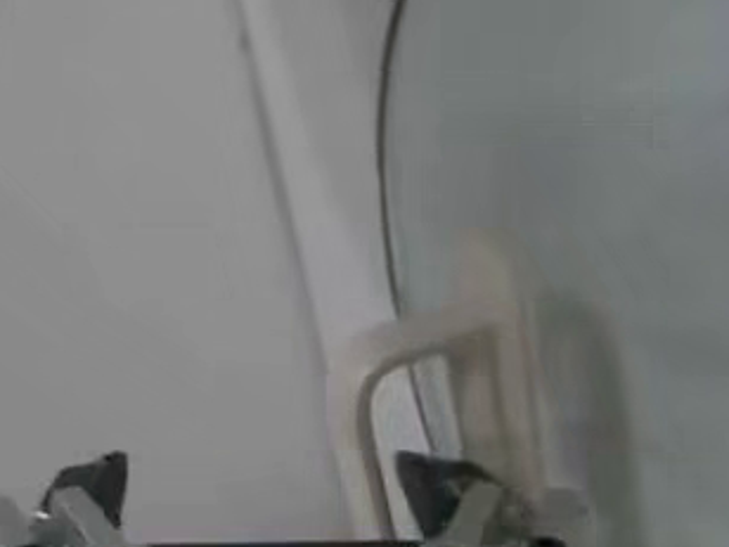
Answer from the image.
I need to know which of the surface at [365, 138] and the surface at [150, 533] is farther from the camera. the surface at [150, 533]
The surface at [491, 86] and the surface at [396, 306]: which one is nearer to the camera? the surface at [491, 86]
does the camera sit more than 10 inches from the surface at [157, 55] yes
